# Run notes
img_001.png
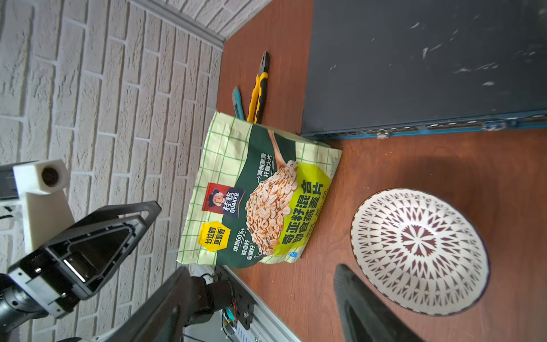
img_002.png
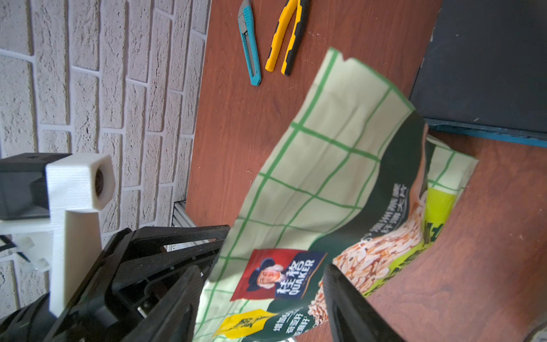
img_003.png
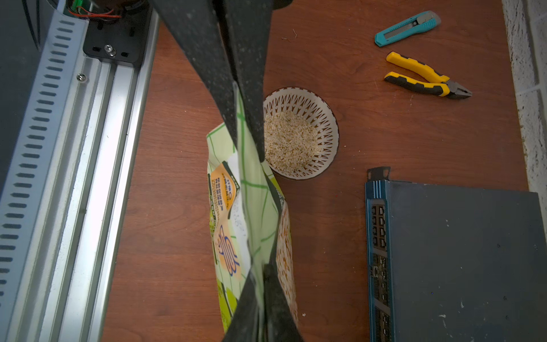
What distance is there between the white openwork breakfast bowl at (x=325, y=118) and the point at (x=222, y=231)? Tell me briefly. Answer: Best guess: 0.208 metres.
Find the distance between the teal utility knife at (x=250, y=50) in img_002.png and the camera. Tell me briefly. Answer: Close to 0.372 metres.
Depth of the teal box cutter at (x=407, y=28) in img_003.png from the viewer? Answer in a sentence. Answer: It's roughly 0.368 metres from the lens.
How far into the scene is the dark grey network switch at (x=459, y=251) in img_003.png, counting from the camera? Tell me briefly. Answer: 0.278 metres.
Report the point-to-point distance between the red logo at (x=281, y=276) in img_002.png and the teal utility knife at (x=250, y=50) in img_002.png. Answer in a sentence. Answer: They're about 0.377 metres apart.
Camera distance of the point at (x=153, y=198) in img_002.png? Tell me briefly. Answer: Close to 0.577 metres.
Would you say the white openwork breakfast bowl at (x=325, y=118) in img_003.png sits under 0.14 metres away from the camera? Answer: no
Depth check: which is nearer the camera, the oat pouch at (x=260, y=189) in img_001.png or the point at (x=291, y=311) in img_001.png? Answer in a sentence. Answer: I'd say the oat pouch at (x=260, y=189) in img_001.png.
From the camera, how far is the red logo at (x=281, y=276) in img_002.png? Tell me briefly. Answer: 0.110 metres, roughly.
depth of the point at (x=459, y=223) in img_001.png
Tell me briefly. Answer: Somewhere near 0.181 metres.
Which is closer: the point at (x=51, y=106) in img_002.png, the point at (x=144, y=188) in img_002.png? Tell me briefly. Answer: The point at (x=51, y=106) in img_002.png, it seems.
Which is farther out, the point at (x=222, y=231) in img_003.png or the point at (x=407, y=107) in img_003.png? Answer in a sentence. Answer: The point at (x=407, y=107) in img_003.png is further.
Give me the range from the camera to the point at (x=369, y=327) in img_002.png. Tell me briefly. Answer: Maybe 0.062 metres.
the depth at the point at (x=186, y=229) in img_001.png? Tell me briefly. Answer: Around 0.258 metres.
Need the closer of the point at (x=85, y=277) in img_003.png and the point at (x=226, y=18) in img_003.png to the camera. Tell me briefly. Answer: Going with the point at (x=226, y=18) in img_003.png.
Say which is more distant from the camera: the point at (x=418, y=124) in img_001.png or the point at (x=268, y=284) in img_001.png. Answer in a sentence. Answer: The point at (x=268, y=284) in img_001.png is farther.
